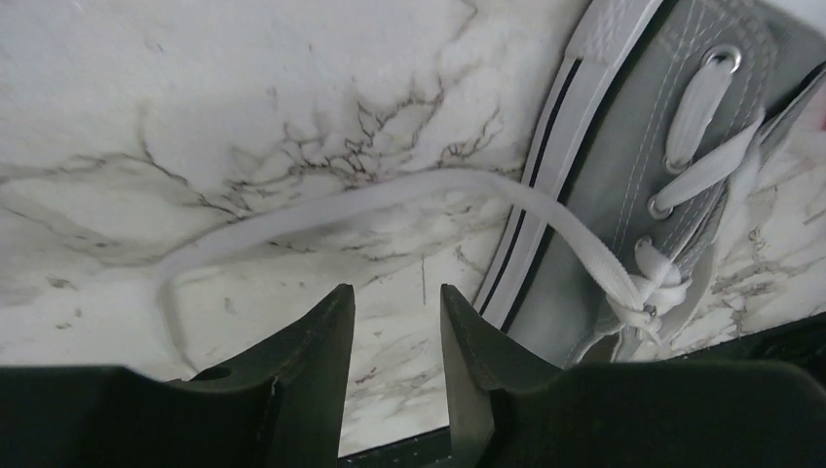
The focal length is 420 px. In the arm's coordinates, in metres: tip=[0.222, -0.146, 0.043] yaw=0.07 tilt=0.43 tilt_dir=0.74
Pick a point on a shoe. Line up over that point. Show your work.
Shoe: at (690, 78)
Spot straight below the gripper: (372, 243)
Offset right in the picture: about 0.090 m
Offset up in the picture: about 0.068 m
Picture right, in the arm's axes = (cos(yaw), sin(yaw)) = (cos(0.07), sin(0.07)) = (0.998, 0.070)
Picture up, in the arm's axes = (-sin(yaw), cos(yaw)) = (-0.070, 0.998)
Move = offset right * picture right + offset up * picture up = 0.090 * (0.998, 0.070) + 0.068 * (-0.070, 0.998) = (0.085, 0.074) m
Target = tip + move = (0.222, -0.146) + (0.085, 0.074) = (0.307, -0.072) m
Length of the move = sqrt(0.085^2 + 0.074^2) = 0.113 m
Lined up already (within 0.02 m)? 0.113 >= 0.02, so no
